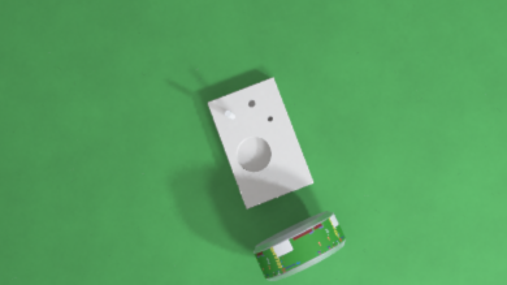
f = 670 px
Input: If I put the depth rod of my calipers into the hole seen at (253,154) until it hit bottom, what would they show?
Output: 12 mm.
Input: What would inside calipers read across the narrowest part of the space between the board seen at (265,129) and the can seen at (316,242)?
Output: 30 mm.
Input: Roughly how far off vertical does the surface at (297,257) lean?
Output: 85 degrees.
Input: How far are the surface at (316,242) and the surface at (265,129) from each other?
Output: 135 mm.
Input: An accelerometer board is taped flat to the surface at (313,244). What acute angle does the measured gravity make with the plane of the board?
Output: 69 degrees.
